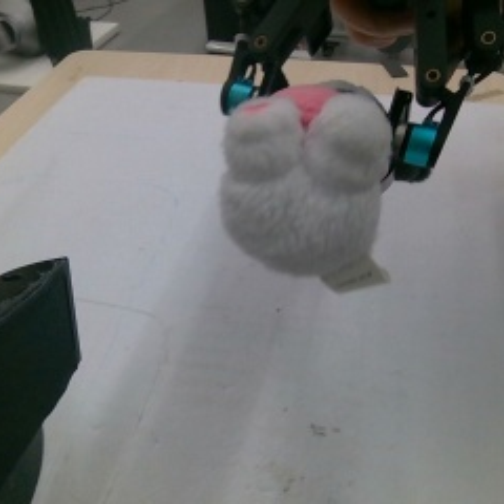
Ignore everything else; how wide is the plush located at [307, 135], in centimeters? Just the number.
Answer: 4.3
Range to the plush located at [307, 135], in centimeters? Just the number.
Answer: 12.4
